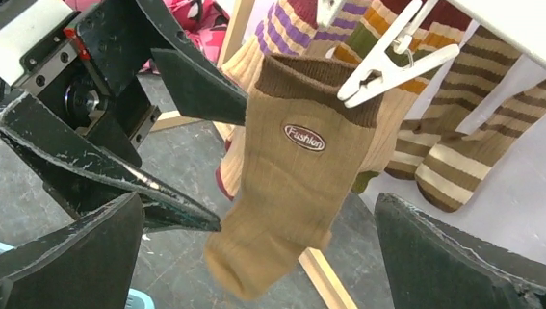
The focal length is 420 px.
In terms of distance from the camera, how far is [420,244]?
0.357 feet

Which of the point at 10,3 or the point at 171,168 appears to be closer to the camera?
the point at 10,3

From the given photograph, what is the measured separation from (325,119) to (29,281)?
170 mm

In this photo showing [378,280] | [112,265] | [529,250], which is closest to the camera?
[112,265]

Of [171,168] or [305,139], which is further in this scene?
[171,168]

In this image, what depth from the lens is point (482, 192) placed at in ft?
1.868

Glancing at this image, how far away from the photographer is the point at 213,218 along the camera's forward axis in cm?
22.7

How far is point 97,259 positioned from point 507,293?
93 millimetres

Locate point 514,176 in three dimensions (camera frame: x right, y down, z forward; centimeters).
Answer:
(30.7, 2.8, 53.3)

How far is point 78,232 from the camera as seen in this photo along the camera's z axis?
0.335ft

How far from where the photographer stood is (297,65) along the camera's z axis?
213mm

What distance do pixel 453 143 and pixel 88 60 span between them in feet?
1.524

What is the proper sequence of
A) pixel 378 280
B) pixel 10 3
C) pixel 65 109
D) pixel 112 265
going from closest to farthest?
pixel 112 265 < pixel 10 3 < pixel 65 109 < pixel 378 280

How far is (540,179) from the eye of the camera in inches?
20.10

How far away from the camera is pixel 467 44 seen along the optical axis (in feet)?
1.520

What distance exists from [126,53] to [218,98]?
65 millimetres

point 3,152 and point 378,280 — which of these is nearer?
point 3,152

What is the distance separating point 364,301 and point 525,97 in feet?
1.100

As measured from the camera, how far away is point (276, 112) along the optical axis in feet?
0.757

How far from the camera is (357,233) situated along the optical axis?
0.660 meters

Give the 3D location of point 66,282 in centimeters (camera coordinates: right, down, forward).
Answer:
(-4.6, 2.8, 9.1)

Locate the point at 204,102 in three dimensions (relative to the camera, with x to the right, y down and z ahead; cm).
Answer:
(-4.7, -3.6, 28.8)

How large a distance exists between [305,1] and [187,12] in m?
0.432
